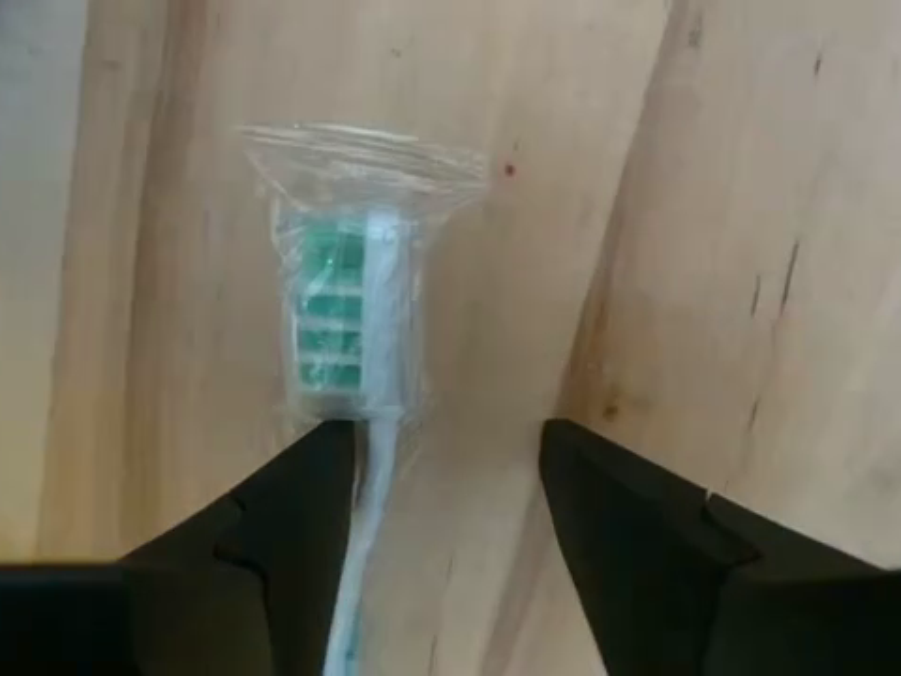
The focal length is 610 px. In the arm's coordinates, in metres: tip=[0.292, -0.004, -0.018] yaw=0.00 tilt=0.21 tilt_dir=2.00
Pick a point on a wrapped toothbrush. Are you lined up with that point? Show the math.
Wrapped toothbrush: pixel (346, 329)
Where the gripper would land: (453, 450)
Error right in the image ≈ -0.018 m
Error up in the image ≈ 0.023 m
Image right, in the arm's axes = (cos(yaw), sin(yaw)) = (cos(0.00), sin(0.00)) = (1.000, 0.000)
Image up, in the arm's axes = (-sin(yaw), cos(yaw)) = (0.000, 1.000)
Move = error right × image right + error up × image up = -0.018 × (1.000, 0.000) + 0.023 × (0.000, 1.000) = (-0.018, 0.023) m
New position = tip + move = (0.292, -0.004) + (-0.018, 0.023) = (0.274, 0.019) m
Length of the move = √((-0.018)² + 0.023²) = 0.029 m
Lined up (within 0.02 m)? 0.029 ≥ 0.02, so no
